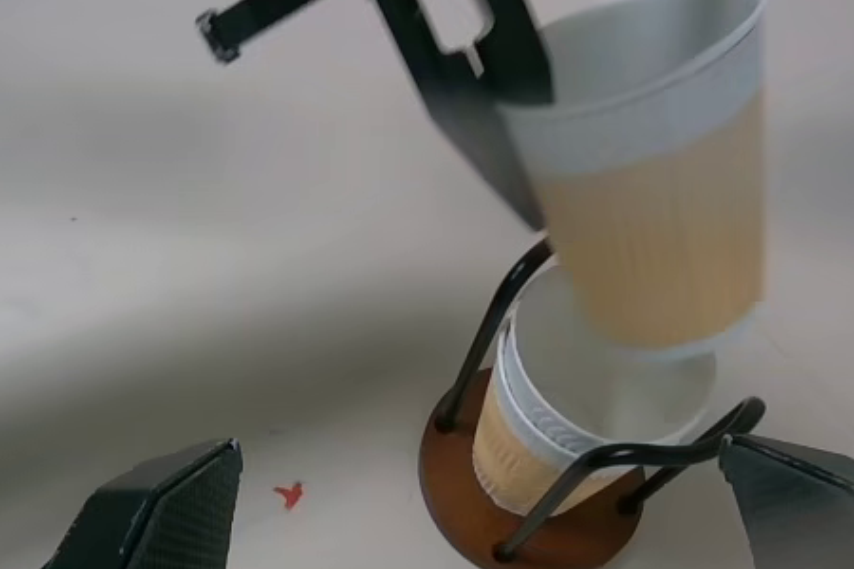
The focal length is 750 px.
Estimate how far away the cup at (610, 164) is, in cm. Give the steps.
Real size: about 6.1 cm
Endpoints: (524, 164), (761, 166)
Apparent size = sqrt((761 - 524)^2 + (166 - 164)^2) = 237 px
Distance = focal length * real size / apparent size = 750 * 6.1 / 237 = 19.3 cm
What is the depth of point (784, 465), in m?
0.088
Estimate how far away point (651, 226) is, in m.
0.193
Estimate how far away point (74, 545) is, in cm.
6.9
